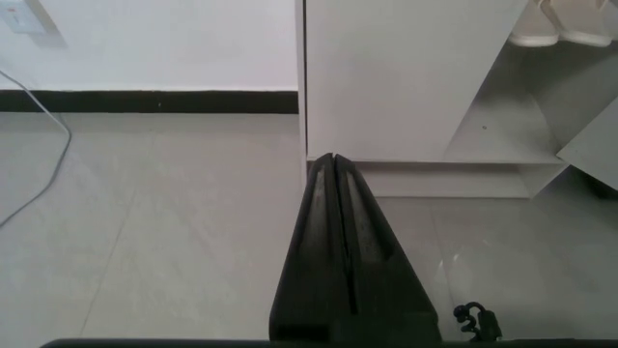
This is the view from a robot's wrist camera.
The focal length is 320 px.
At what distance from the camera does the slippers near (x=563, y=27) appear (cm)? 37.7 cm
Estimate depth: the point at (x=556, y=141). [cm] 52.6 cm
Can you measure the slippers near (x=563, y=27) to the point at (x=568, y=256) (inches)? 15.8 in
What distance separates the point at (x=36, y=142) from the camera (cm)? 68.9 cm
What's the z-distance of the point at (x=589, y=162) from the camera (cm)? 48.5 cm
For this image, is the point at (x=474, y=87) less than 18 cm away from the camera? No
